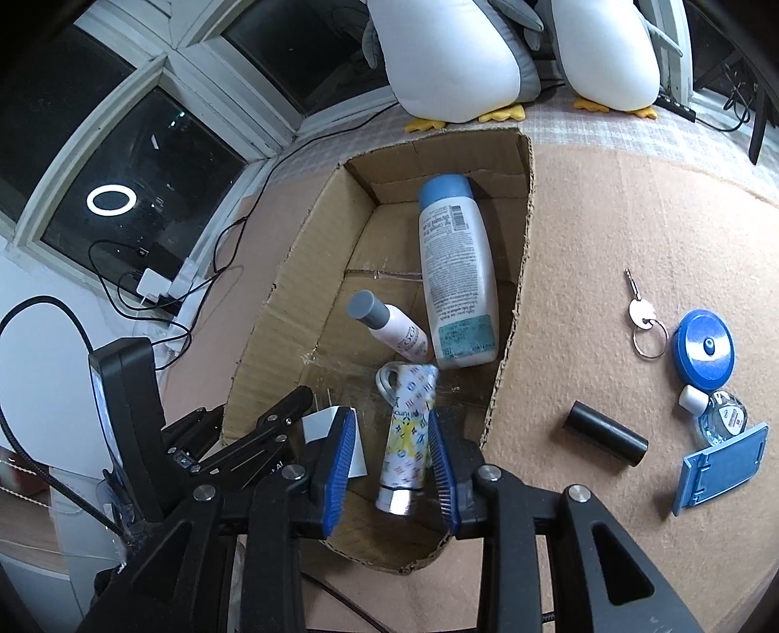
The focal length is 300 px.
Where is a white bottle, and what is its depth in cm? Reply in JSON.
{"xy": [458, 271], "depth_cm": 17.1}
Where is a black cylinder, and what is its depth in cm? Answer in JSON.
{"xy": [590, 425], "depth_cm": 12.5}
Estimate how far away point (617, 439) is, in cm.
11.6
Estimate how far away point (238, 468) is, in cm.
13.7
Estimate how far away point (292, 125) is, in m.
0.480
